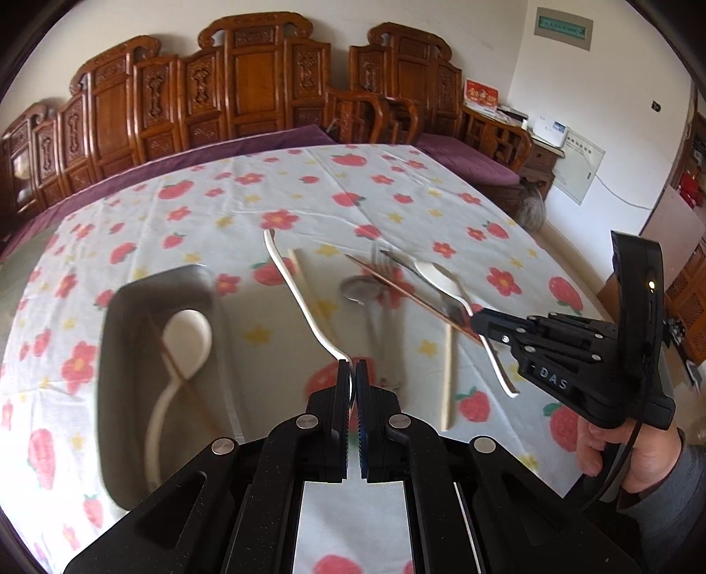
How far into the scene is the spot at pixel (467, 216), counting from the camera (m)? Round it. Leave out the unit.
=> 0.44
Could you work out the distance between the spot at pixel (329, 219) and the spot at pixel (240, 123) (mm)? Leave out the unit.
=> 981
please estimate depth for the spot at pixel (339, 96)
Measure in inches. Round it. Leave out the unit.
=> 34
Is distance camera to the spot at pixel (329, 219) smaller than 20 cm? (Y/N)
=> N
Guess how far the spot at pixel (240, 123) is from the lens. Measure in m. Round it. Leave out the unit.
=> 0.94
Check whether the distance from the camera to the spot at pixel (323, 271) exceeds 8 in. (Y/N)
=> Y
